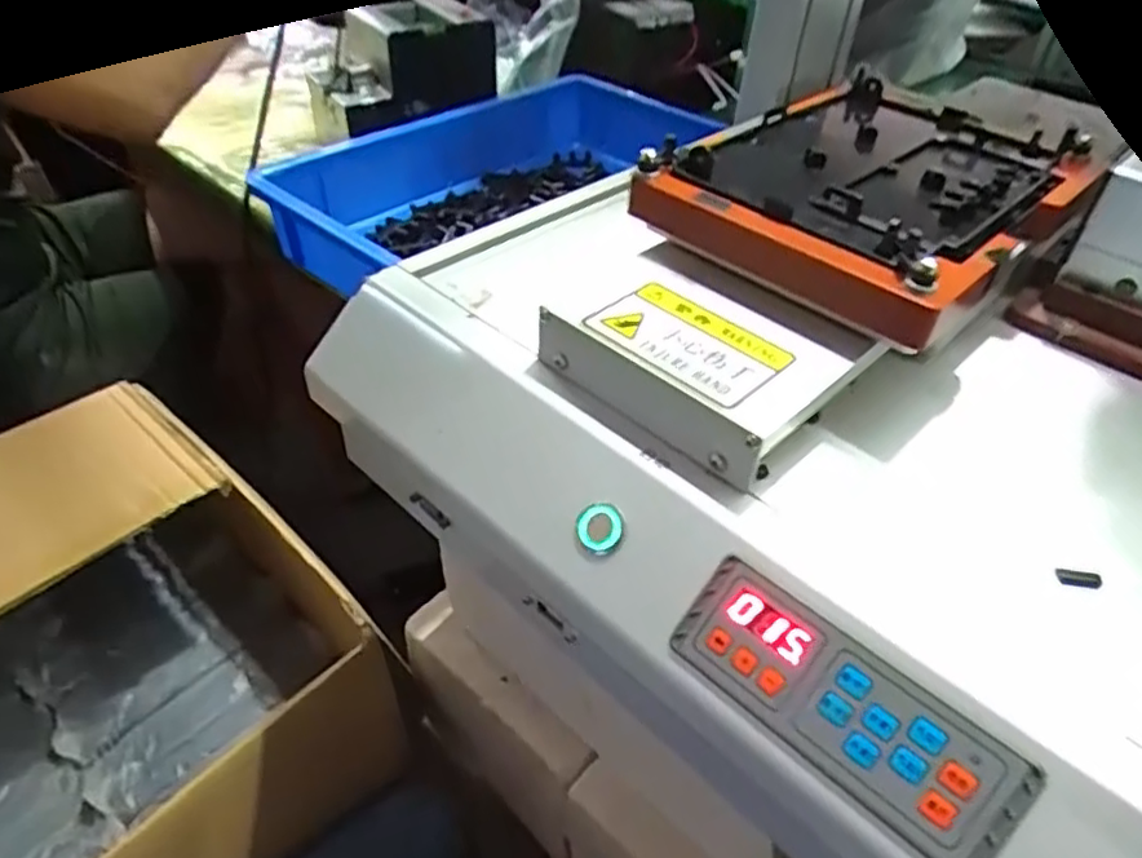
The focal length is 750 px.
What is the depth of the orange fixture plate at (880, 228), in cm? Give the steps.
Edges: (630, 183), (1103, 183)
True size ≈ 24.9 cm
Size in pixels = 1103 - 630 = 473 px
Distance = focal length * true size / size in pixels = 750 * 24.9 / 473 = 39.5 cm
